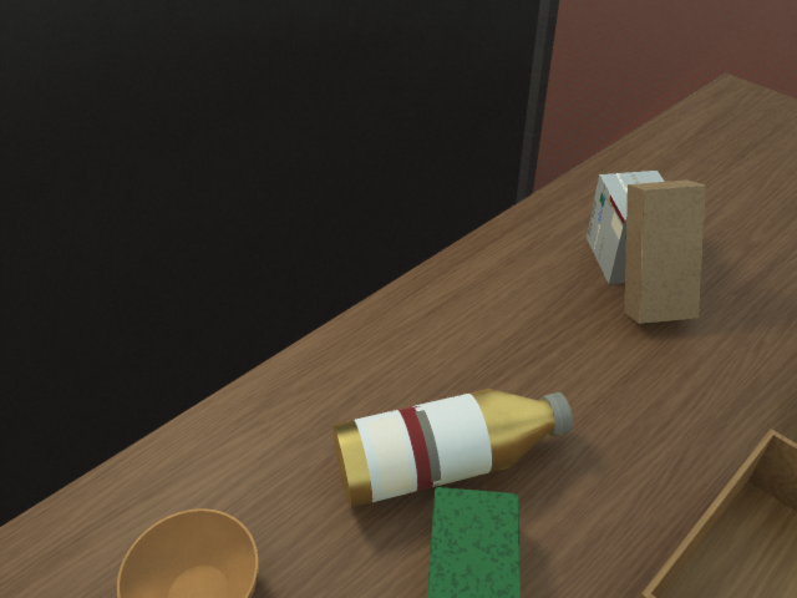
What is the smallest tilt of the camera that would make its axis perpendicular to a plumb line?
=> 43°
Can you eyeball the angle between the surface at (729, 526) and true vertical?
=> 90°
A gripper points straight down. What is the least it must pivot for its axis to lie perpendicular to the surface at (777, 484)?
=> 90°
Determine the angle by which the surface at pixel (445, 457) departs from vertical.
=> 33°
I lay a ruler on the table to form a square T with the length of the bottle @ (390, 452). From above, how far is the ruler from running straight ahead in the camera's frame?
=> 16°
